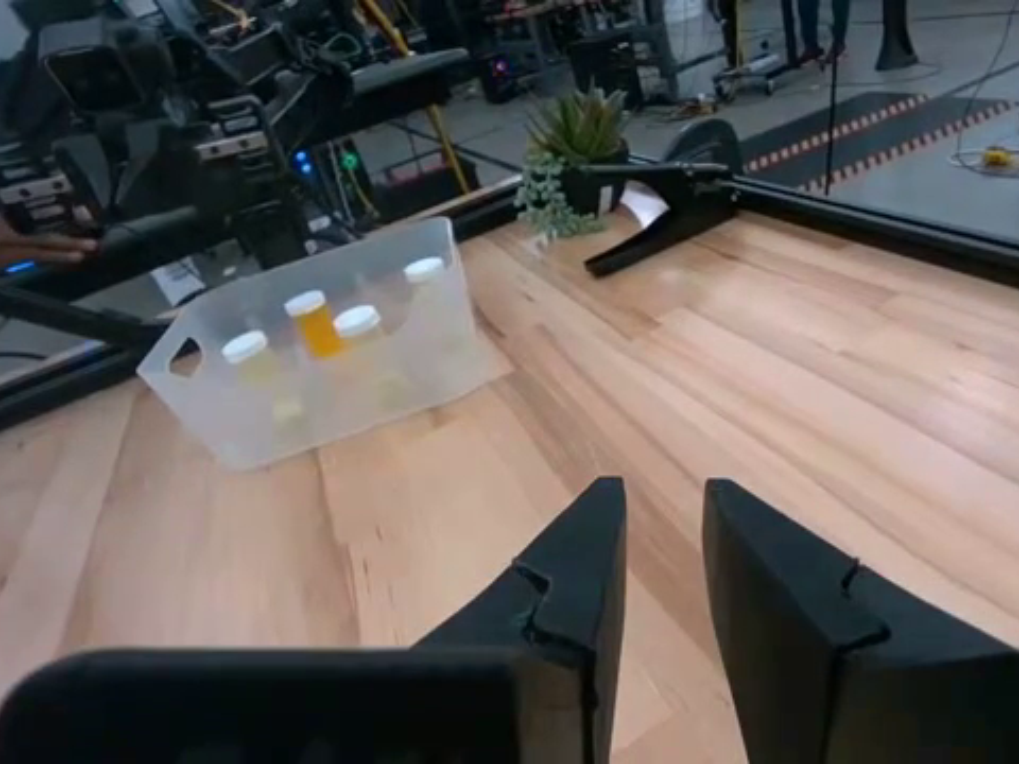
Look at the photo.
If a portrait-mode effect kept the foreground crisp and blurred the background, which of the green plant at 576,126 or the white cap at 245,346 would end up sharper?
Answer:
the white cap
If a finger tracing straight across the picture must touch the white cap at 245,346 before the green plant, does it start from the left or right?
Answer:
left
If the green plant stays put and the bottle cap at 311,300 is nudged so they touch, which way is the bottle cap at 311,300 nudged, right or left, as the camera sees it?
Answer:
right
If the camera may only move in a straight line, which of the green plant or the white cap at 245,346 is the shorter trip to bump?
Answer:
the white cap
